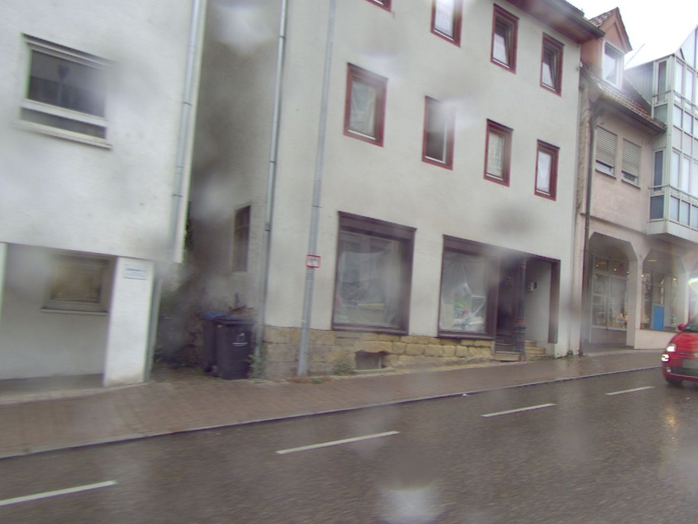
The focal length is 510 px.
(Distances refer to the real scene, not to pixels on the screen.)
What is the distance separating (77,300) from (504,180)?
950 cm

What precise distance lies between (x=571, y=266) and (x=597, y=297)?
284 inches

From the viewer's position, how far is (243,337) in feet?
29.1

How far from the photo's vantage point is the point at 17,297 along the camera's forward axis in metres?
8.57

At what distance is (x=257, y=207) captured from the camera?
9.74 meters

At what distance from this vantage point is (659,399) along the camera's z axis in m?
9.14

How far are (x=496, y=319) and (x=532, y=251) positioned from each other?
76.1 inches

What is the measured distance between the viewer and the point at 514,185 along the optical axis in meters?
12.6

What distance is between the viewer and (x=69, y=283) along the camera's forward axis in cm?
921

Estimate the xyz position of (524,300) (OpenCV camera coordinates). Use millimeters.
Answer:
(4893, 1017, 14003)

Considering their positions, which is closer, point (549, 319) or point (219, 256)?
point (219, 256)

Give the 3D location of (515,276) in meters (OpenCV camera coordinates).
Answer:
(4.25, 0.36, 12.86)

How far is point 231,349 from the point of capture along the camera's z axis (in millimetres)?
8806

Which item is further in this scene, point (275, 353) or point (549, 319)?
point (549, 319)

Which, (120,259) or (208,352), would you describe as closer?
(120,259)

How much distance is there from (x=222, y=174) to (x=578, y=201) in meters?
9.48

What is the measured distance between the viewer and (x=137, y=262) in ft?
26.4

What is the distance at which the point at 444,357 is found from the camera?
36.3ft

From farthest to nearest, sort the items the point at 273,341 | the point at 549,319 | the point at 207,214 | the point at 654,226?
the point at 654,226
the point at 549,319
the point at 207,214
the point at 273,341

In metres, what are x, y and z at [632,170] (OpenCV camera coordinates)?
(8.84, -2.73, 15.63)

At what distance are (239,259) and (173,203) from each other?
247cm

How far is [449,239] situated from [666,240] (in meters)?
10.1

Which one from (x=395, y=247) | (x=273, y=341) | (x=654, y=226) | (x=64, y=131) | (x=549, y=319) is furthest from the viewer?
(x=654, y=226)
